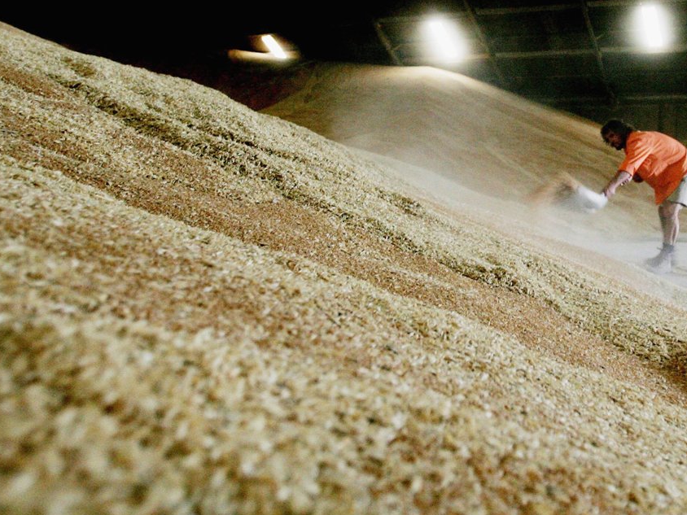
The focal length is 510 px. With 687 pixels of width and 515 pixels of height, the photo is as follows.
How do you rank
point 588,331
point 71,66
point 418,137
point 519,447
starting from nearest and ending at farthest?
point 519,447 → point 588,331 → point 71,66 → point 418,137

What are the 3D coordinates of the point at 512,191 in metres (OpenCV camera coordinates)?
(2.41, -0.93, 7.22)

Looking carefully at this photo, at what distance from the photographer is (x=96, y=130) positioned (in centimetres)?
232

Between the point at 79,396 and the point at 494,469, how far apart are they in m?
0.65

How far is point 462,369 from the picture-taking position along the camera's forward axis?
4.03 feet

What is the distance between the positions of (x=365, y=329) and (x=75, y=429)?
0.73 meters

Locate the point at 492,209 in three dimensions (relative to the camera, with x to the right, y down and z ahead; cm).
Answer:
(159, -51, 540)

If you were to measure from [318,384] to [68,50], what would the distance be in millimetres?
3669

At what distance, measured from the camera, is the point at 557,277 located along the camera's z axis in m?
2.54

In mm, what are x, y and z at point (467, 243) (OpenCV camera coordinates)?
(668, -72, 2710)

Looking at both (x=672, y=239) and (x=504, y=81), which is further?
(x=504, y=81)

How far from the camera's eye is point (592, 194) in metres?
4.53

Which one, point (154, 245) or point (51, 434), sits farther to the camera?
point (154, 245)

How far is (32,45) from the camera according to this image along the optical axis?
133 inches

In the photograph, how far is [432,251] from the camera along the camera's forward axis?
7.87 feet

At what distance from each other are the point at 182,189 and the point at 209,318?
1202 mm

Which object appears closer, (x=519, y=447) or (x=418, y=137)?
(x=519, y=447)

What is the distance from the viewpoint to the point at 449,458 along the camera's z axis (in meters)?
0.83

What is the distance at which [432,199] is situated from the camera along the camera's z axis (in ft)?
13.1

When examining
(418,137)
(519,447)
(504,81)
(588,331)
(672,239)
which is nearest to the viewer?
(519,447)

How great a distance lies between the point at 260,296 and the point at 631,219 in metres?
7.19

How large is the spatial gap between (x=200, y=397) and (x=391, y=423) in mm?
322

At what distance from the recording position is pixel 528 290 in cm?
227
